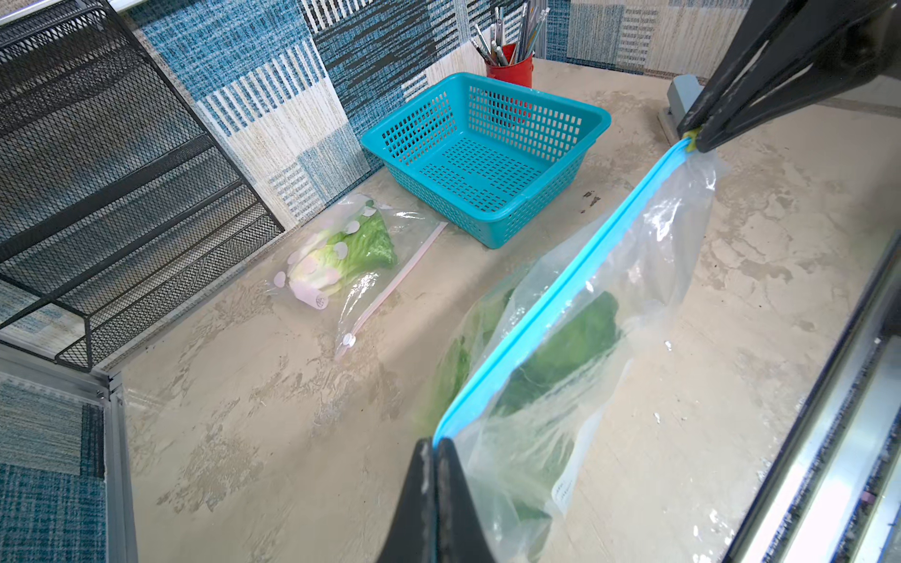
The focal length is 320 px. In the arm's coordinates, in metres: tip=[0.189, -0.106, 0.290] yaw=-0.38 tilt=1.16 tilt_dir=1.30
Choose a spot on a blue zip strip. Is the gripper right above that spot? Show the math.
Blue zip strip: pixel (461, 411)
Going straight down, the gripper lands at: (506, 514)
Error right in the image ≈ 0.009 m (measured in the arm's xy plane; from this camera angle, the point appears left of the landing spot)
Error up in the image ≈ 0.009 m
Image right, in the arm's axes = (cos(yaw), sin(yaw)) = (cos(-0.38), sin(-0.38)) = (0.929, -0.371)
Image up, in the arm's axes = (-sin(yaw), cos(yaw)) = (0.371, 0.929)
Move = error right · image right + error up · image up = 0.009 · (0.929, -0.371) + 0.009 · (0.371, 0.929) = (0.012, 0.005) m
Goal = tip + move = (0.189, -0.106) + (0.012, 0.005) = (0.201, -0.101) m
Length of the move = √(0.012² + 0.005²) = 0.013 m
Lined up (within 0.02 m)? 0.013 < 0.02, so yes
